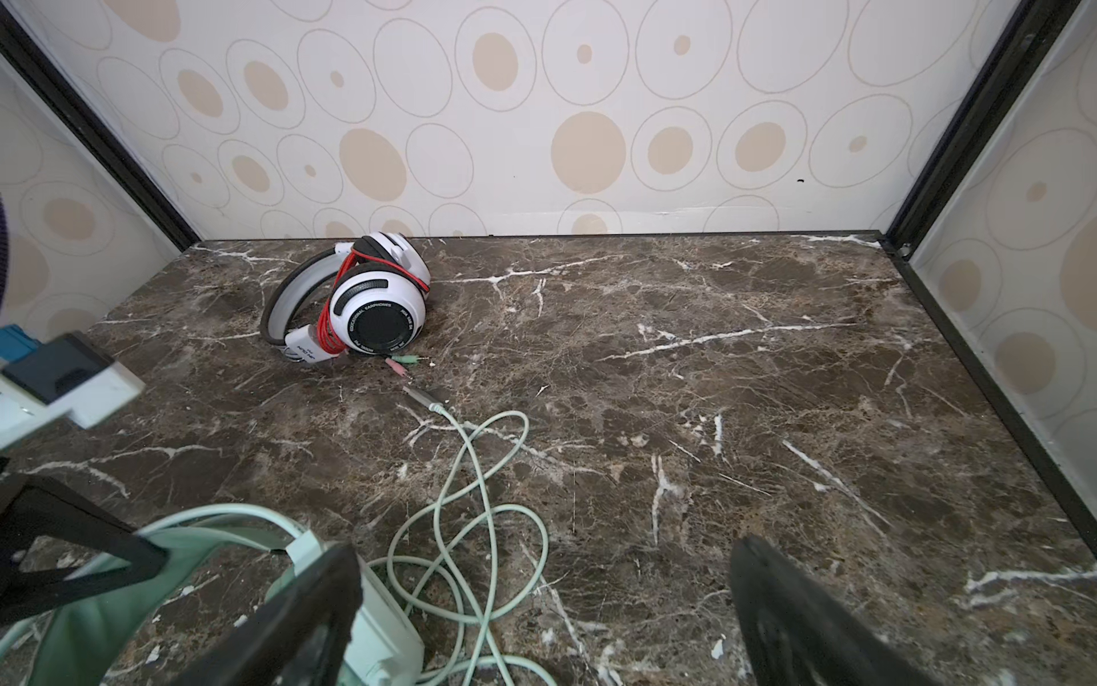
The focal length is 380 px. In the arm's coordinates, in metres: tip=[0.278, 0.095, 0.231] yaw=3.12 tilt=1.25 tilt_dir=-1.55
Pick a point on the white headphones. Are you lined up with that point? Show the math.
White headphones: at (361, 298)
Spot straight below the gripper: (587, 674)
Gap right in the image ≈ -0.205 m
Gap up in the image ≈ 0.278 m
Image right, in the arm's axes = (cos(yaw), sin(yaw)) = (cos(3.12), sin(3.12)) = (-1.000, 0.022)
Image up, in the arm's axes = (-sin(yaw), cos(yaw)) = (-0.022, -1.000)
Move = gap right · image right + gap up · image up = -0.205 · (-1.000, 0.022) + 0.278 · (-0.022, -1.000) = (0.199, -0.283) m
Goal = tip + move = (0.278, 0.095) + (0.199, -0.283) = (0.477, -0.188) m
Length of the move = √(0.199² + (-0.283)²) = 0.346 m
Lined up (within 0.02 m)? 0.346 ≥ 0.02, so no
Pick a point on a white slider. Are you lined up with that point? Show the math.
White slider: at (307, 350)
Spot straight below the gripper: (587, 674)
Gap right in the image ≈ -0.293 m
Gap up in the image ≈ 0.270 m
Image right, in the arm's axes = (cos(yaw), sin(yaw)) = (cos(3.12), sin(3.12)) = (-1.000, 0.022)
Image up, in the arm's axes = (-sin(yaw), cos(yaw)) = (-0.022, -1.000)
Move = gap right · image right + gap up · image up = -0.293 · (-1.000, 0.022) + 0.270 · (-0.022, -1.000) = (0.287, -0.276) m
Goal = tip + move = (0.278, 0.095) + (0.287, -0.276) = (0.565, -0.181) m
Length of the move = √(0.287² + (-0.276)²) = 0.398 m
Lined up (within 0.02 m)? 0.398 ≥ 0.02, so no
